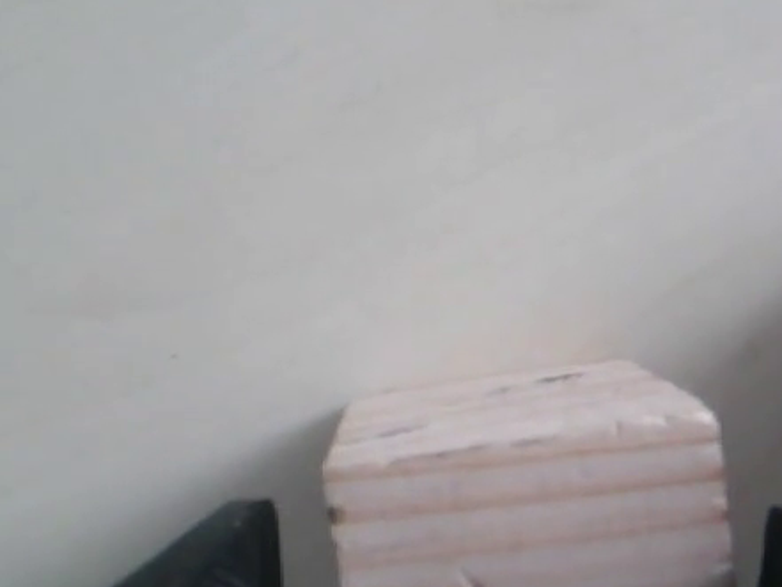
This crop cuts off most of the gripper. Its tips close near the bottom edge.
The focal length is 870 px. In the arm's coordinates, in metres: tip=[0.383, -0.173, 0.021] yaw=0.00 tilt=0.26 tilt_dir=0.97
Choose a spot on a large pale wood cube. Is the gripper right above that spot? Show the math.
Large pale wood cube: at (531, 531)
Where the gripper would land: (533, 569)
Error right in the picture ≈ -0.002 m
Error up in the picture ≈ 0.009 m
Picture right, in the arm's axes = (cos(yaw), sin(yaw)) = (cos(0.00), sin(0.00)) = (1.000, 0.000)
Picture up, in the arm's axes = (-sin(yaw), cos(yaw)) = (0.000, 1.000)
Move = error right * picture right + error up * picture up = -0.002 * (1.000, 0.000) + 0.009 * (0.000, 1.000) = (-0.002, 0.009) m
New position = tip + move = (0.383, -0.173) + (-0.002, 0.009) = (0.381, -0.164) m
Length of the move = sqrt((-0.002)^2 + 0.009^2) = 0.009 m
Lined up (within 0.02 m)? 0.009 < 0.02, so yes
